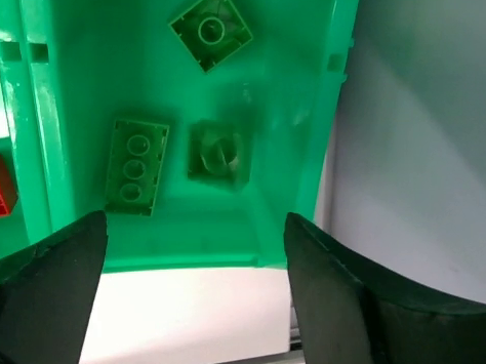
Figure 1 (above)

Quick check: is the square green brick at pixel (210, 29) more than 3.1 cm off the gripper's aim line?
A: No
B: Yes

A

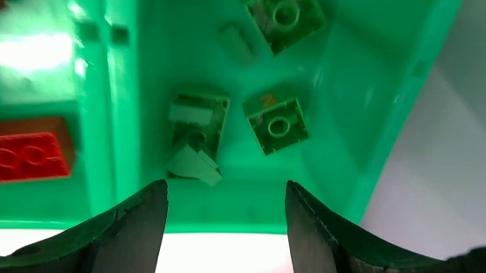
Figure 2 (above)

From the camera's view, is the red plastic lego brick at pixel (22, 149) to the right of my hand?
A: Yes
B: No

B

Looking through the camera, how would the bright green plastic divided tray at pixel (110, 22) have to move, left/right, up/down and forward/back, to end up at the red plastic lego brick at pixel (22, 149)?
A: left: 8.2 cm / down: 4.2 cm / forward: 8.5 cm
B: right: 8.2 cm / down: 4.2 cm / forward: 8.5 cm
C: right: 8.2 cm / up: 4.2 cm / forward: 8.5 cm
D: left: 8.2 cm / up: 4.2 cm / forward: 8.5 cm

A

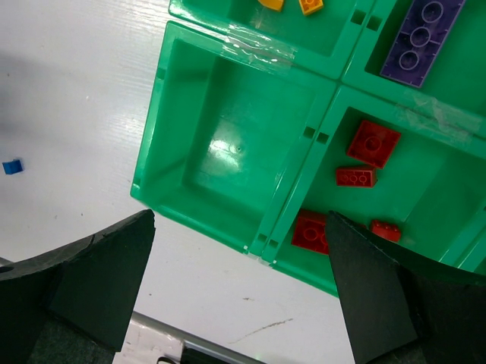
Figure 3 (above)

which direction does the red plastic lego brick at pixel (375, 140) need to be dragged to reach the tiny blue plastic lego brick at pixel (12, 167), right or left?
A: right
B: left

B

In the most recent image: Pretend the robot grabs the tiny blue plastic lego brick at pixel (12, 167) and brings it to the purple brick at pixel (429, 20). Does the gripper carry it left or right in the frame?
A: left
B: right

B

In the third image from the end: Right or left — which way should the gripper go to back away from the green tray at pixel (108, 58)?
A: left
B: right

B

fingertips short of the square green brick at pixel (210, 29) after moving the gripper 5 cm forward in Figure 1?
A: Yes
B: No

A

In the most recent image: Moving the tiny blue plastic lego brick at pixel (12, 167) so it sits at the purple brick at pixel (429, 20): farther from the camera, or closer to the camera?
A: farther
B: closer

B

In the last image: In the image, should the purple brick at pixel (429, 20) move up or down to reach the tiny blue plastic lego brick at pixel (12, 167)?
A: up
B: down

B

